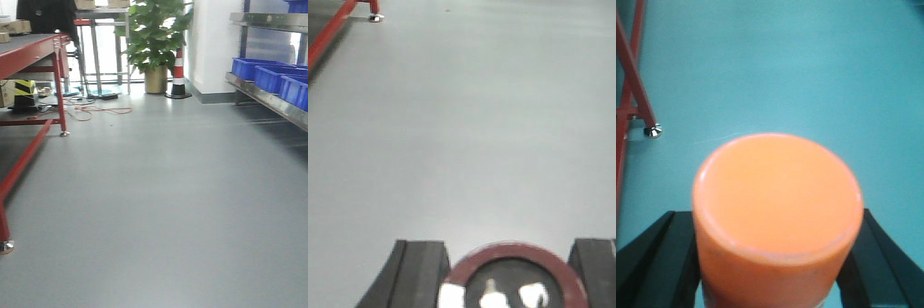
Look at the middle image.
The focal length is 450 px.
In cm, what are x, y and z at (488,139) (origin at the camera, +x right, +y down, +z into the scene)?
(10.9, -5.7, 181.9)

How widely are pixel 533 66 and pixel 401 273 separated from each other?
2.29 meters

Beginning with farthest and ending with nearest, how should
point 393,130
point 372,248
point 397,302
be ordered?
1. point 393,130
2. point 372,248
3. point 397,302

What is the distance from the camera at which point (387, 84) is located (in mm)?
2139

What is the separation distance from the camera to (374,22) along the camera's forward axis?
8.701ft

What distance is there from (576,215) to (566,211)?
0.04m

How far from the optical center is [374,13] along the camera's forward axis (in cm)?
268.1

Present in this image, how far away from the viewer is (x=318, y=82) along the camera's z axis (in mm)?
2152

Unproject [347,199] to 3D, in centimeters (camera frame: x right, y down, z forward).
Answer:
(-37.8, 15.0, 155.6)

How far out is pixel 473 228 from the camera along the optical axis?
1.46 m

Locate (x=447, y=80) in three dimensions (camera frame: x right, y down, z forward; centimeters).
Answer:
(-7.1, -35.3, 218.0)

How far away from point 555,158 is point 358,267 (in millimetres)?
826

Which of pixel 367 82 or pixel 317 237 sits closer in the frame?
pixel 317 237

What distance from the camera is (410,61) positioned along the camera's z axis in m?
2.31

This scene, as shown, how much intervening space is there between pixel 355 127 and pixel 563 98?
0.93m

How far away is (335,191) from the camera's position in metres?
1.58

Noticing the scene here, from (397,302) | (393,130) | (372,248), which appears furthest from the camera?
(393,130)

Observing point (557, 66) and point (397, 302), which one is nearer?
point (397, 302)

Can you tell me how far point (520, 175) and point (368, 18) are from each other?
154.2cm

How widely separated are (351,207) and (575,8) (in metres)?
2.13

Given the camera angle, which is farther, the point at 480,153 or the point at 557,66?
the point at 557,66

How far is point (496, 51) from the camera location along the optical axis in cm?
242.2

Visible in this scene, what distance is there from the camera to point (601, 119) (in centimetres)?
194.5
